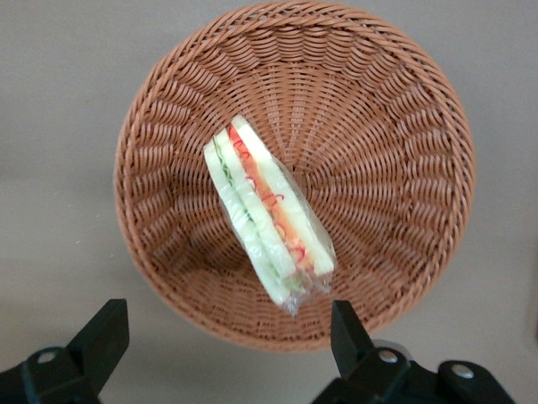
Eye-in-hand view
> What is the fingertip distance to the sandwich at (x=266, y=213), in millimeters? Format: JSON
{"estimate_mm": 83}
